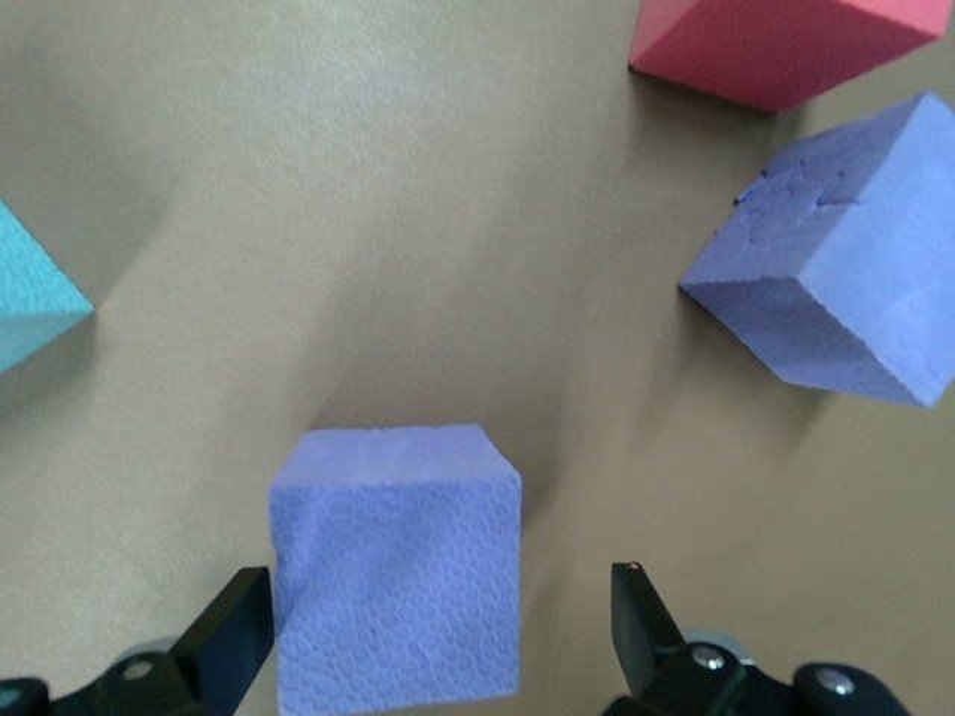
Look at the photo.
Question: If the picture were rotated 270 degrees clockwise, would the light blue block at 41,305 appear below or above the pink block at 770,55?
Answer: Below

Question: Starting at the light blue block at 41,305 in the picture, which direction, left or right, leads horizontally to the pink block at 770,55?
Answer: Right

